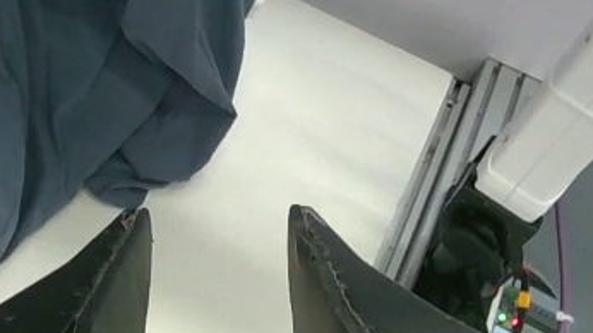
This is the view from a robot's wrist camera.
Prompt: Still short of the fabric located at column 84, row 28 after the jaws advance 80 cm straight ahead? Reply YES or NO.
Response: NO

Prompt: What's the sideways correction so the jaws line up with the fabric located at column 84, row 28?
Response: 11.3 cm to the left

